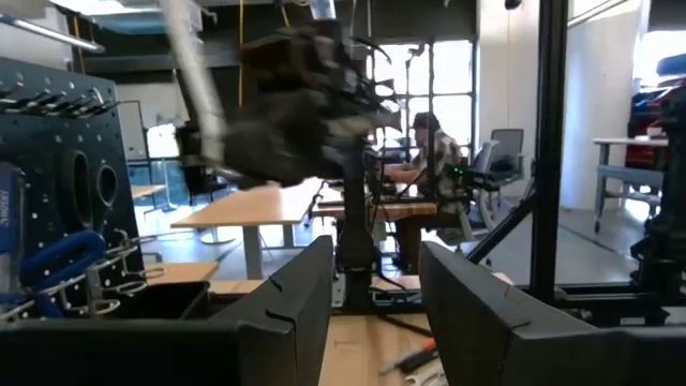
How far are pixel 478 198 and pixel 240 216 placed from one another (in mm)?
1488

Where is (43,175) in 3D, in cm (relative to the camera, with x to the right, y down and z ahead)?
(-27.2, -1.9, 30.8)

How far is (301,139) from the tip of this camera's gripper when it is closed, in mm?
144

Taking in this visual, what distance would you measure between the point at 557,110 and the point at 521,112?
425.1 cm

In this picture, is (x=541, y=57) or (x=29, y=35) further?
(x=29, y=35)

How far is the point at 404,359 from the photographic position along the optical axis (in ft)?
1.78

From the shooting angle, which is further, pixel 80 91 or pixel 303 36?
pixel 80 91

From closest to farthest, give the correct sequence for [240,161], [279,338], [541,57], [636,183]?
[279,338] < [240,161] < [541,57] < [636,183]

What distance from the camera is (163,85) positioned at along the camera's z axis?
4.54 meters

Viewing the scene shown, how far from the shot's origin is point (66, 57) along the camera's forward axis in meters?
4.26

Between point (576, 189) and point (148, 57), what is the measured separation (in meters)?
5.42

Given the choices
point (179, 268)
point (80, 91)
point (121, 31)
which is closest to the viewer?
point (80, 91)

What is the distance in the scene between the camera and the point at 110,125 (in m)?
0.40

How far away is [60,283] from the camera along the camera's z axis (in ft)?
0.87

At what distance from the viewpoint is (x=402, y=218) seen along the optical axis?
229.9cm

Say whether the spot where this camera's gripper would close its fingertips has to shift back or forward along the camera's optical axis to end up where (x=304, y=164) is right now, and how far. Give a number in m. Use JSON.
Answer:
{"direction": "forward", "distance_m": 0.128}

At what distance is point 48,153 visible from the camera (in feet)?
1.04

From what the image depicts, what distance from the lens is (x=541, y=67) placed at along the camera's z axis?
61.6 centimetres

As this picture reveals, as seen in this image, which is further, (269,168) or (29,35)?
(29,35)

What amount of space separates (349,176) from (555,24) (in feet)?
1.47

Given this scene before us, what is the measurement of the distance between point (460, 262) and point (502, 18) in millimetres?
5187

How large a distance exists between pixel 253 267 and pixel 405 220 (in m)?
1.05

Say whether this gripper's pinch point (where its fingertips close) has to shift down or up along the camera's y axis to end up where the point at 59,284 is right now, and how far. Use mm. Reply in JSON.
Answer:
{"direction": "down", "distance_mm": 49}

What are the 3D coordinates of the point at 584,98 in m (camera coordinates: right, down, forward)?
(2.620, -1.079, 3.773)

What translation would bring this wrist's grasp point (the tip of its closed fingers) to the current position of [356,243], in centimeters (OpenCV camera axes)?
(0.9, 7.3, 56.2)

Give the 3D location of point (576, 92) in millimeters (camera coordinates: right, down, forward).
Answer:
(2551, -1149, 3811)

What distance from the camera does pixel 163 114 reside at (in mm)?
4556
